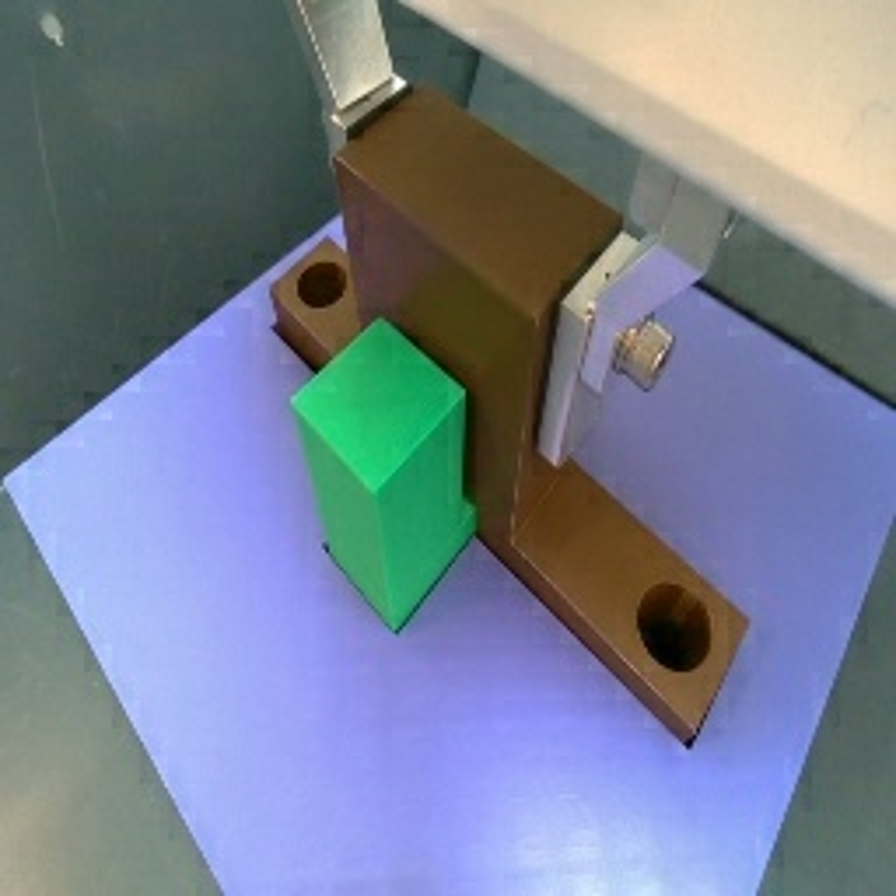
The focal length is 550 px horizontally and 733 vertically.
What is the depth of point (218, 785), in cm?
14.0
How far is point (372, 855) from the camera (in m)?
0.132
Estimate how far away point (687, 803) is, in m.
0.137
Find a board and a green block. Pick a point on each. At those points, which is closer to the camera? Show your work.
Board: pixel (211, 526), depth ≈ 17.7 cm
Green block: pixel (379, 474), depth ≈ 12.2 cm
Comparison: 12.2 < 17.7
Answer: green block
